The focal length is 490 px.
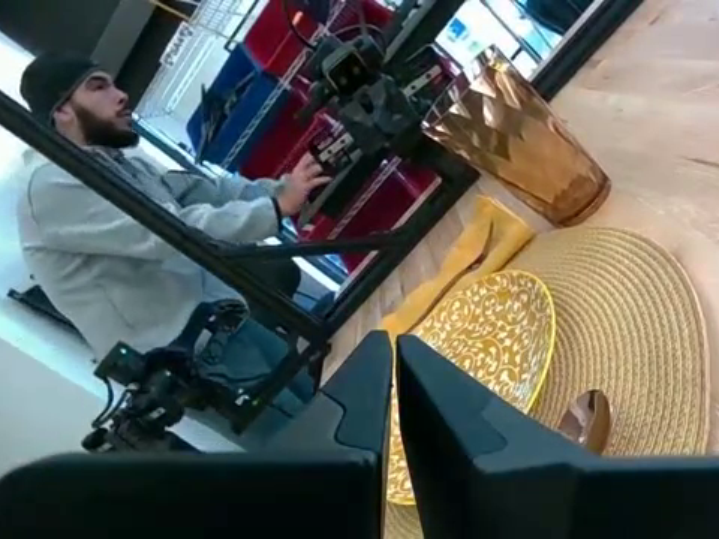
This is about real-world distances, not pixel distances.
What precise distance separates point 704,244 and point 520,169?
153mm

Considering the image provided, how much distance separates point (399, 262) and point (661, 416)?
1.807 ft

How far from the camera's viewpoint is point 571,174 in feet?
1.351

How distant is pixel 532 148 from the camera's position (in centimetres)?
40.3

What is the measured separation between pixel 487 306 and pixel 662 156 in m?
0.181

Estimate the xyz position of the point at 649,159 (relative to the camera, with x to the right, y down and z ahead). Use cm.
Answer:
(23.5, -9.0, 40.1)

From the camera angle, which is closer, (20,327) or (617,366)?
(617,366)

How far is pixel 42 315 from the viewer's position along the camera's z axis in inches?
90.90

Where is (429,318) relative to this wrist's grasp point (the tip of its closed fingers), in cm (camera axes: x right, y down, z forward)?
(6.2, 3.0, 38.8)

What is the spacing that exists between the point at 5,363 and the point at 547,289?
2.470 meters

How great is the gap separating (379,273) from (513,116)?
440 mm

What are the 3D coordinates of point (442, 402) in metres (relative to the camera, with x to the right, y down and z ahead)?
(0.012, 0.020, 0.072)

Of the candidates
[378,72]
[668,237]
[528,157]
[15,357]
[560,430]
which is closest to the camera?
[560,430]

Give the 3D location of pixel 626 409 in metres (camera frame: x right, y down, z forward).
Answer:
(0.148, 0.078, 0.273)

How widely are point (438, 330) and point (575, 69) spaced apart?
44.4cm

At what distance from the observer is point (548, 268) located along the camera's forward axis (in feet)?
1.374

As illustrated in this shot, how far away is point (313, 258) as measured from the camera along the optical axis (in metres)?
0.852

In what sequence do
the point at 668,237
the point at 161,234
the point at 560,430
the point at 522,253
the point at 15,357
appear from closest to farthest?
1. the point at 560,430
2. the point at 668,237
3. the point at 522,253
4. the point at 161,234
5. the point at 15,357

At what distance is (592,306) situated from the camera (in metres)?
0.345

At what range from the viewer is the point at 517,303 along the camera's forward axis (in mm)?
399

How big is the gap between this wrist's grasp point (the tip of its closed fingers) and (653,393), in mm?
221

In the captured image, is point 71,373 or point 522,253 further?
point 71,373

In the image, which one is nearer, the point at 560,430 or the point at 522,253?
the point at 560,430

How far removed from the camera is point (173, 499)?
0.034 metres

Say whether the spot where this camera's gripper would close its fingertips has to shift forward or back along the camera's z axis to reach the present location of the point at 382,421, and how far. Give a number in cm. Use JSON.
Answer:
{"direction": "back", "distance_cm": 4.4}

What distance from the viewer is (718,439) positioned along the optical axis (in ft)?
0.733

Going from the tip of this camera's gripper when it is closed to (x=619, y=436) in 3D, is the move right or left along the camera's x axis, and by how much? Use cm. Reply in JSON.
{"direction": "right", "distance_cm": 13.3}
